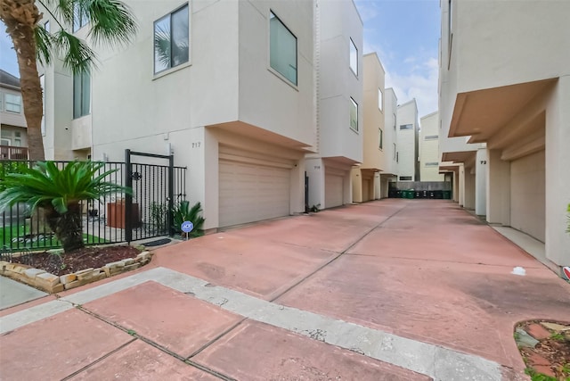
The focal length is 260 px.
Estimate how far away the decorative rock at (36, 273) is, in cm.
379.1
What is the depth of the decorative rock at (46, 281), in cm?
356.9
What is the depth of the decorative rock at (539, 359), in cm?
212.5
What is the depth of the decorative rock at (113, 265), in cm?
421.3
